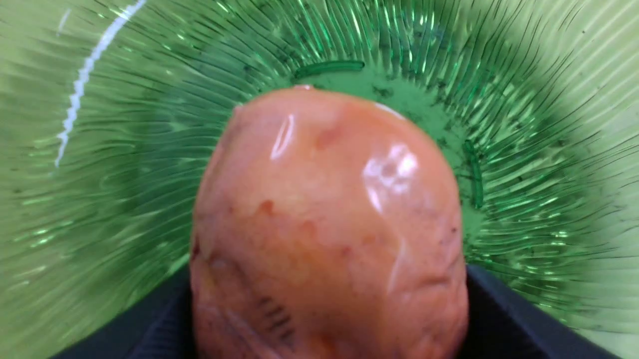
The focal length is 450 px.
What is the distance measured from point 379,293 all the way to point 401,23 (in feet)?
0.45

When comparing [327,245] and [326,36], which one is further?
[326,36]

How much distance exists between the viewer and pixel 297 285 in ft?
0.26

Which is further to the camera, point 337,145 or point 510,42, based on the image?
point 510,42

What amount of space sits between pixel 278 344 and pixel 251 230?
0.02 meters

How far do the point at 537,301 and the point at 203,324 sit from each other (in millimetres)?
137

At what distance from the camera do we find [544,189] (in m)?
0.18

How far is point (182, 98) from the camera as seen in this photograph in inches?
6.48

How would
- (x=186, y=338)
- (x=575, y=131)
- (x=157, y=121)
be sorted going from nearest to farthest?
(x=186, y=338), (x=157, y=121), (x=575, y=131)

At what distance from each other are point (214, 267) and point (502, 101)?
5.72 inches

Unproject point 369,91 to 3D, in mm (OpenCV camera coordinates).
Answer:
(20, -38, 182)

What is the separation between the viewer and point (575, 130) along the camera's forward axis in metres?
0.18

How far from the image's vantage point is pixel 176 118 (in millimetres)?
164

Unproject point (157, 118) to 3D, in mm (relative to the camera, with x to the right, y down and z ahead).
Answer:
(-58, -24, 161)

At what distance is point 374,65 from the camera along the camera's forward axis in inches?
7.20

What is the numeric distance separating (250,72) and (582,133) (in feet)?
0.44

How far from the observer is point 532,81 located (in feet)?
0.60

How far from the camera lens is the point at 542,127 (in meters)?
0.18

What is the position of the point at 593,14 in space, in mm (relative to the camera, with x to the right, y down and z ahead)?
(102, -64, 170)

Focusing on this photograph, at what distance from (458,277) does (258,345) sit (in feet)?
0.14

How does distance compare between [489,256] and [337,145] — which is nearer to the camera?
[337,145]

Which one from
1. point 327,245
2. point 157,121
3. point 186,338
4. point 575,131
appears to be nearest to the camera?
point 327,245

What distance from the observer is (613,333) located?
164 millimetres
